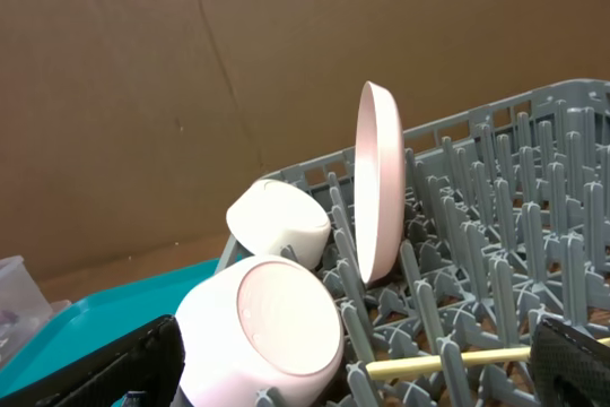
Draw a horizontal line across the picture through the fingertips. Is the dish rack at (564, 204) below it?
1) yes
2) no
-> 2
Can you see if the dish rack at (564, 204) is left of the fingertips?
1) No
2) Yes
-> 1
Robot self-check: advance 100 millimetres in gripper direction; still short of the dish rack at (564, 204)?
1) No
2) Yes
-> 2
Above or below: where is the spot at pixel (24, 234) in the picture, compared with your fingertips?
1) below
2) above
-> 2
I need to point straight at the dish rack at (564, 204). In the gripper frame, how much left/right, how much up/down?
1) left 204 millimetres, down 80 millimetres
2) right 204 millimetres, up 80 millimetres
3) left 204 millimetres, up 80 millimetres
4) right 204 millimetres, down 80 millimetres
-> 4
